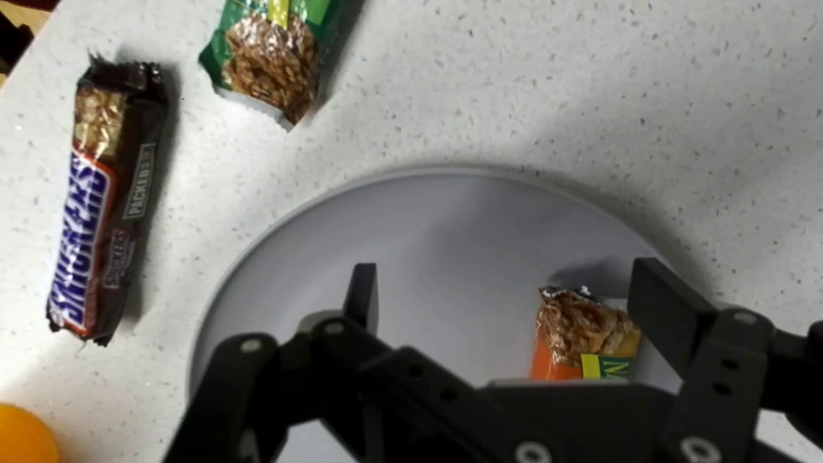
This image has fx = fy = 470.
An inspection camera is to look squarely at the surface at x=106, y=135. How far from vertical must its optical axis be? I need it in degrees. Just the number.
14
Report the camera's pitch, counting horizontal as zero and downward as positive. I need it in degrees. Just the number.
72
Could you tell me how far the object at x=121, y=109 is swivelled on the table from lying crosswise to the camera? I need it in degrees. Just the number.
73
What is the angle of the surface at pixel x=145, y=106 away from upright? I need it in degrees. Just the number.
27
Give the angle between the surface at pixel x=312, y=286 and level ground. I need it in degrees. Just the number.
7
